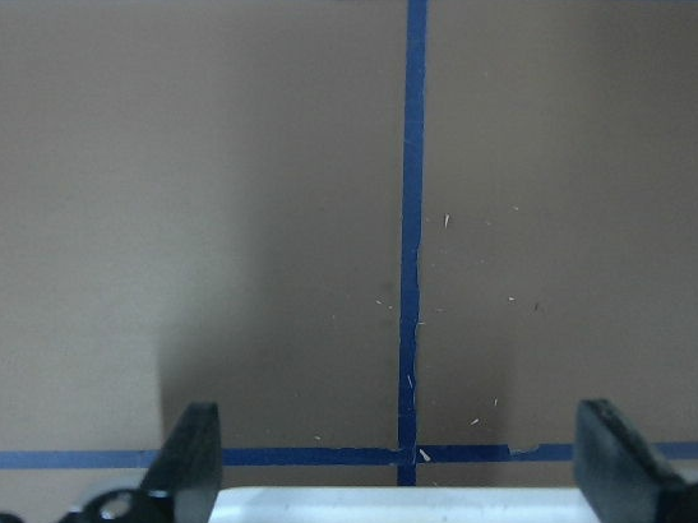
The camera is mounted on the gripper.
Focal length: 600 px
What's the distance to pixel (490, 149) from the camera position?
~296 millimetres.
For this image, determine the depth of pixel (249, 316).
~306 millimetres.
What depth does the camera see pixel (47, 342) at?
~306 millimetres.
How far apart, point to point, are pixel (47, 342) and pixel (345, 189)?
~171 millimetres.
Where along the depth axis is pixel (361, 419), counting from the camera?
~314 millimetres.
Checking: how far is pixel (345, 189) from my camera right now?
~298 millimetres.
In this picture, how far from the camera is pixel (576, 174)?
~298 millimetres.
